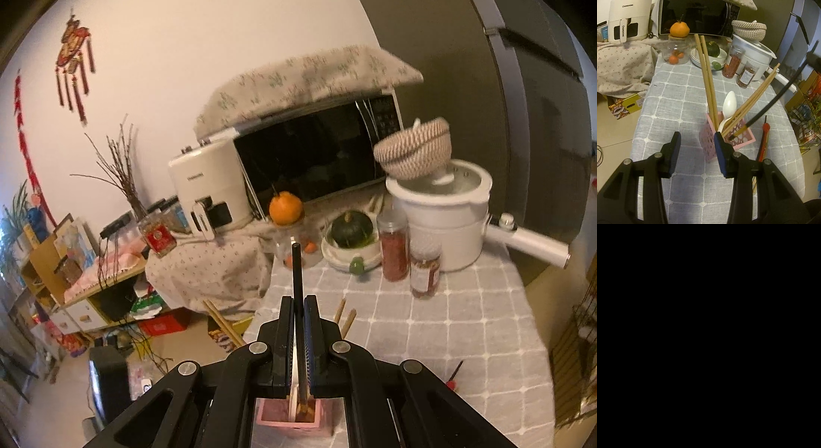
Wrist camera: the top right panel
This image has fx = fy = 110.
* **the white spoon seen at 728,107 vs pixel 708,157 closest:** The white spoon seen at 728,107.
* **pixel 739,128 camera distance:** 21.5 centimetres.
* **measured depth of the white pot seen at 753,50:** 35.4 centimetres.
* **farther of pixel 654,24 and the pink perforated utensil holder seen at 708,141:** Pixel 654,24.
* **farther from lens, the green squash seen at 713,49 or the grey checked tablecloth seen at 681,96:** The green squash.
